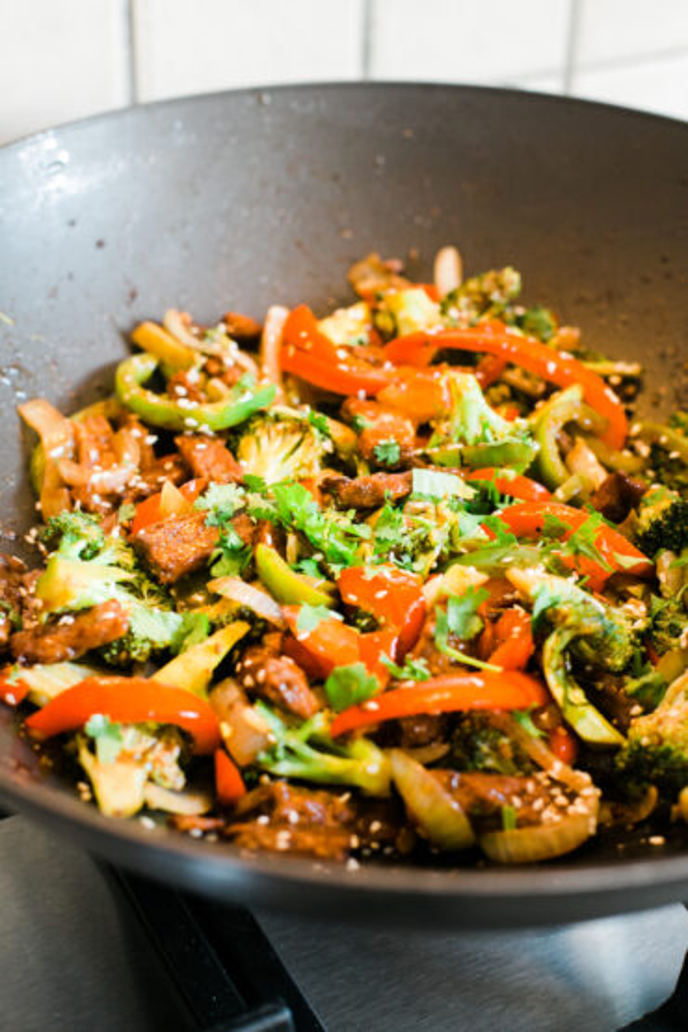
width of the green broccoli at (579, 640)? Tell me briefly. I'd say 3.3 centimeters.
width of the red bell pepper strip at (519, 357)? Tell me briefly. I'd say 1.3 centimeters.
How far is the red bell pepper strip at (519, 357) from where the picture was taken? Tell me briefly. Looks like 65.0 centimeters.
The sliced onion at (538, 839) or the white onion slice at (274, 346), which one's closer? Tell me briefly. Closer: the sliced onion
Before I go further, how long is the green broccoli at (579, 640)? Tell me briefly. Maybe 6.3 centimeters.
